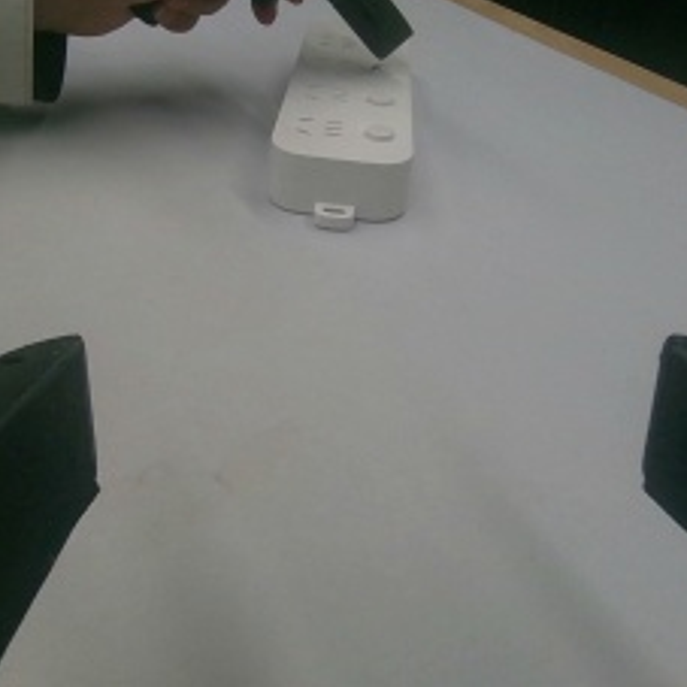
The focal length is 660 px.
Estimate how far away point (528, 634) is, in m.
0.169
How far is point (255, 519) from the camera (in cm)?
18.8
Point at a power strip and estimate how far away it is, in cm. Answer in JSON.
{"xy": [340, 152], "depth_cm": 29.6}
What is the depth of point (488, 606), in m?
0.174
